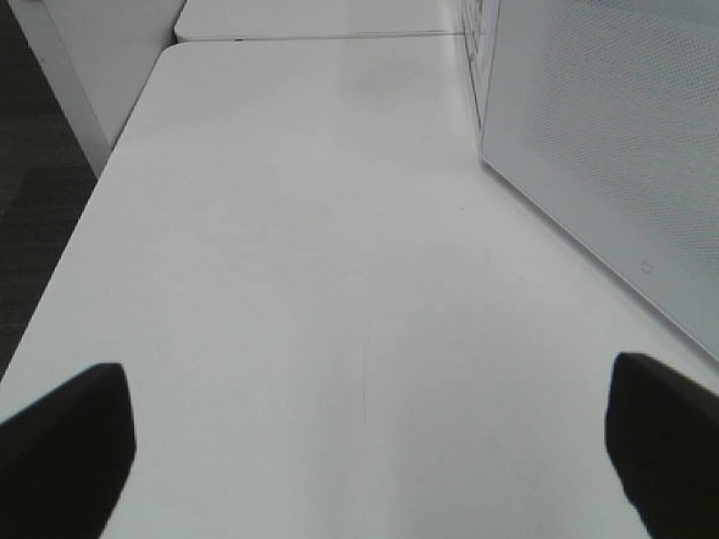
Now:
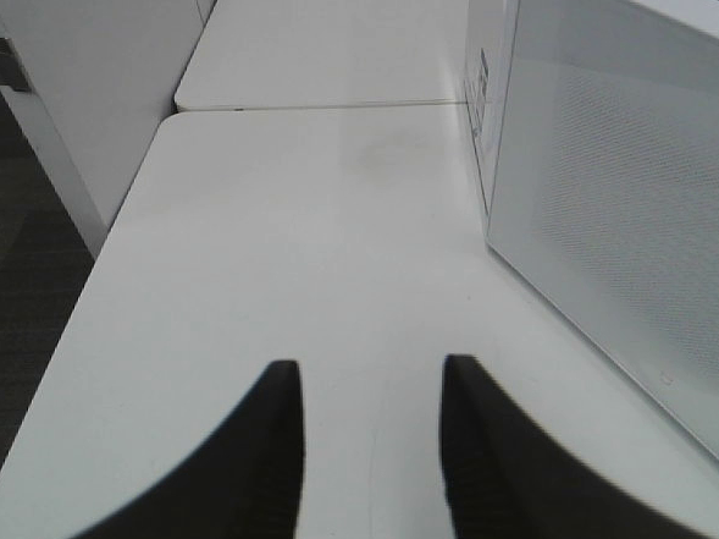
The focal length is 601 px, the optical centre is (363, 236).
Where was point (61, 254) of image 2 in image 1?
[61, 209]
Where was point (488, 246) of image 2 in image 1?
[482, 161]
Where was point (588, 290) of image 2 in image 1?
[577, 190]
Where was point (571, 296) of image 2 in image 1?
[561, 199]
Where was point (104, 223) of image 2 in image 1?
[108, 141]
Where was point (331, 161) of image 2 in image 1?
[329, 88]
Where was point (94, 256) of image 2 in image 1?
[97, 175]
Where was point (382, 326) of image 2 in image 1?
[378, 233]
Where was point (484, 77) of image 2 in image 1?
out of view
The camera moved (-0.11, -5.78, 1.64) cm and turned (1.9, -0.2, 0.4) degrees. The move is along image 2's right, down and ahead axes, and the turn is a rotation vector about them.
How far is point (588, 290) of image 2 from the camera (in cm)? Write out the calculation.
Same point in image 1: (577, 190)
Lens distortion: small
Corrected for the turn = (577, 190) rotated by (-1.9, 0.2, -0.4) degrees = (579, 208)
Parallax in y = 208 - 290 = -82 px
Pixels from centre = 208 - 236 = -28 px
Depth = (focal length * move down - pixels from centre * move ahead) / parallax = (601 * (-5.78) - (-28) * 1.64) / (-82) = (-3473.78 - (-45.92)) / (-82) = -3427.86 / (-82) = 41.8 cm
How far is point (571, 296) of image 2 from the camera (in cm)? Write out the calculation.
Same point in image 1: (561, 199)
Lens distortion: small
Corrected for the turn = (561, 199) rotated by (-1.9, 0.2, -0.4) degrees = (563, 218)
Parallax in y = 218 - 296 = -78 px
Pixels from centre = 218 - 236 = -18 px
Depth = (focal length * move down - pixels from centre * move ahead) / parallax = (601 * (-5.78) - (-18) * 1.64) / (-78) = (-3473.78 - (-29.52)) / (-78) = -3444.26 / (-78) = 44.2 cm
